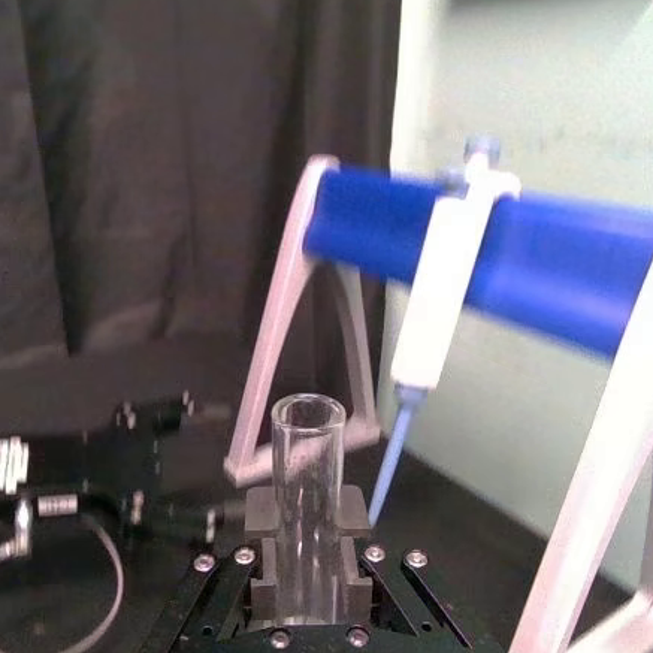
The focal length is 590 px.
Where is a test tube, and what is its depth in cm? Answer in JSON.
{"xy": [308, 419], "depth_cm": 14.7}
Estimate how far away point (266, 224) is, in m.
0.832
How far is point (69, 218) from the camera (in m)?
0.722
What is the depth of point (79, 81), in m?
0.684
